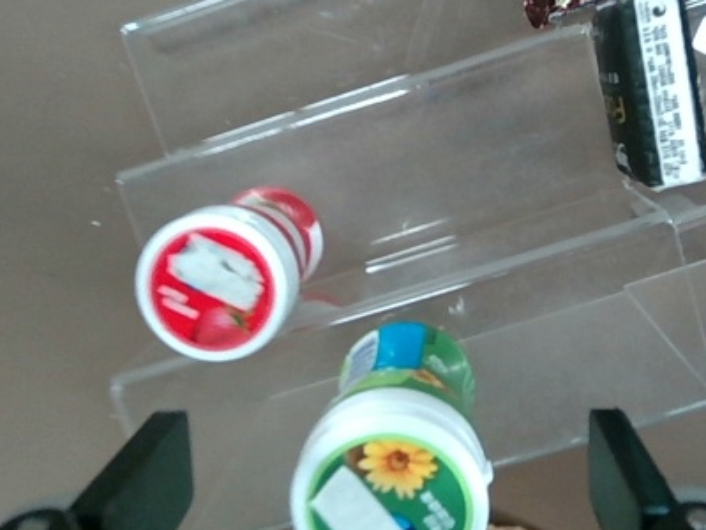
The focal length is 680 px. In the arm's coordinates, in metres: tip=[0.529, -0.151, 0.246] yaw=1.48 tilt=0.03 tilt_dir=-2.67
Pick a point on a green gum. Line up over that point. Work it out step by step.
Green gum: pixel (390, 483)
Spot straight below the gripper: (416, 289)
Offset right in the image ~ -0.003 m
Offset up in the image ~ -0.029 m
Image right, in the arm's axes = (cos(yaw), sin(yaw)) = (cos(1.48), sin(1.48)) = (0.091, 0.996)
Image up, in the arm's axes = (-sin(yaw), cos(yaw)) = (-0.996, 0.091)
Move = offset right * image right + offset up * image up = -0.003 * (0.091, 0.996) + (-0.029) * (-0.996, 0.091) = (0.029, -0.006) m
Goal = tip + move = (0.529, -0.151) + (0.029, -0.006) = (0.558, -0.157) m
Length of the move = sqrt(0.029**2 + (-0.006)**2) = 0.030 m
Lined up before moving (within 0.02 m)? 0.030 >= 0.02, so no
